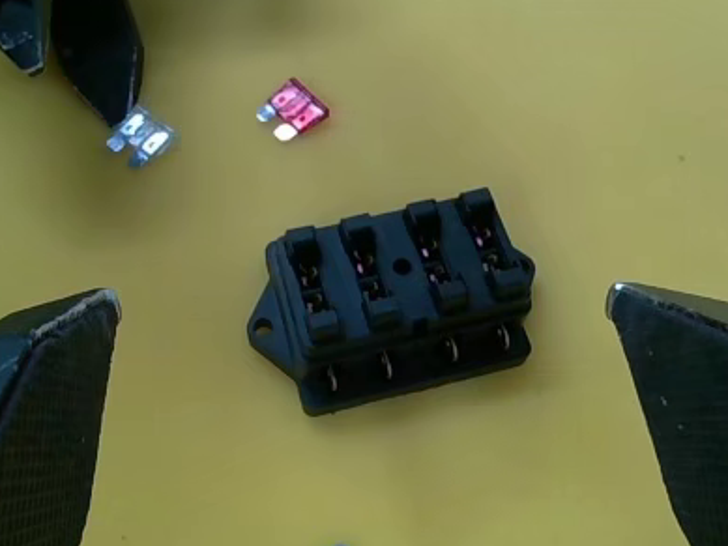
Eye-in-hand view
### Find the distance between the surface at <53, 530> and the camera. I need it in meters.
around 0.075 m

### The surface at <386, 477> or the surface at <32, 431>: which one is nearer the camera?
the surface at <32, 431>

### Camera distance of the surface at <455, 472>? I need it in meters.
around 0.196 m

### Tell me if the surface at <72, 242> is nearer to the camera than 0.31 m. Return a boolean.
true

